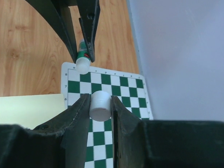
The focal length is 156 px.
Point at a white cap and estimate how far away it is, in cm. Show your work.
Position in the image: (100, 110)
Edges: (100, 90), (100, 121)
Apparent size = 121 - 90 = 31 px
Actual size ≈ 2.8 cm
Depth = focal length * actual size / apparent size = 156 * 2.8 / 31 = 14.1 cm
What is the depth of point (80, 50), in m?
0.226
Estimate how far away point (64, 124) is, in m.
0.083
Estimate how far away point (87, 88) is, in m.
0.479
